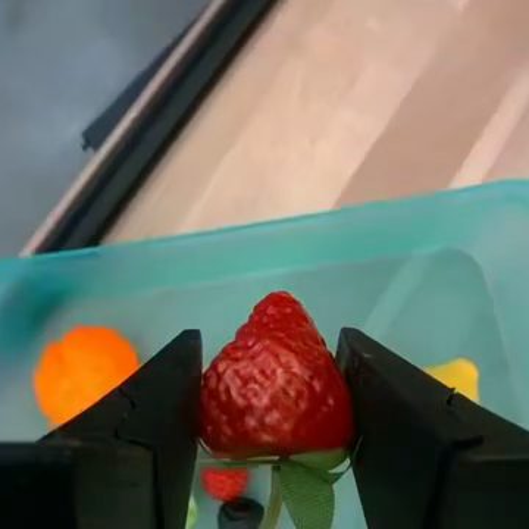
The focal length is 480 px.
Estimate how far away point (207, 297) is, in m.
0.258
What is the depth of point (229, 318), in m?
0.254
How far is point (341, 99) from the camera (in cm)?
27.5
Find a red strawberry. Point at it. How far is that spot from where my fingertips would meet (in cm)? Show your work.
Where the fingertips would meet: pixel (272, 352), depth ≈ 11.0 cm
Red strawberry: pixel (225, 482), depth ≈ 21.4 cm
Forward = object depth - fingertip depth = 21.4 - 11.0 = 10.4 cm
Right of the fingertips ≈ -1.1 cm
Down from the fingertips ≈ 7.7 cm
Distance = sqrt(forward^2 + right^2 + down^2) = sqrt(10.4^2 + (-1.1)^2 + 7.7^2) = 13.0 cm
